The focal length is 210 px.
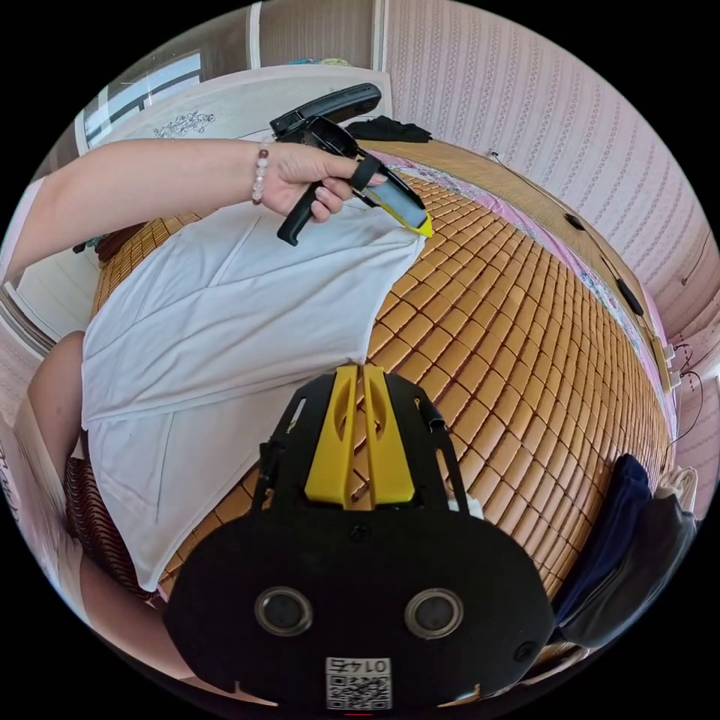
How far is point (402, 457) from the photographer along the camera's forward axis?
68 mm

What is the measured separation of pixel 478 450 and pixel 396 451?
123 millimetres

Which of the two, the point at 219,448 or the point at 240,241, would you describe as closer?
the point at 219,448

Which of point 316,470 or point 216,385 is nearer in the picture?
point 316,470

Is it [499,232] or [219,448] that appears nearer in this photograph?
[219,448]

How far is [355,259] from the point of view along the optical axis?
0.229 meters

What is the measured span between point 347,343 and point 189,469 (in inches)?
7.13

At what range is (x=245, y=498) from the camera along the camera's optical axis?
0.129m

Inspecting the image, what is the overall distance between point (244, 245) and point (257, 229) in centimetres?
4.7

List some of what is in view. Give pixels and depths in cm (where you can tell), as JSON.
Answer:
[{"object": "black garment", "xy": [390, 129]}, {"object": "bamboo mat", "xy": [510, 337], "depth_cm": 19.6}, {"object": "white long-sleeve shirt", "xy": [225, 314], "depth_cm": 19.4}]

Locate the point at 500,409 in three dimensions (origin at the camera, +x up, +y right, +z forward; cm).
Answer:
(-3.8, 12.7, 16.5)

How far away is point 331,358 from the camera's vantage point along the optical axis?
17.6 centimetres

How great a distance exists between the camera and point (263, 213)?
0.940ft

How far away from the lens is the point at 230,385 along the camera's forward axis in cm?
16.3

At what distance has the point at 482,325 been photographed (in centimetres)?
20.1

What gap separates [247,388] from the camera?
0.164 m

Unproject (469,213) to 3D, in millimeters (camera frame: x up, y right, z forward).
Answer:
(296, 209, 308)

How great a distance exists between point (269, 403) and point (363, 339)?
0.319 feet
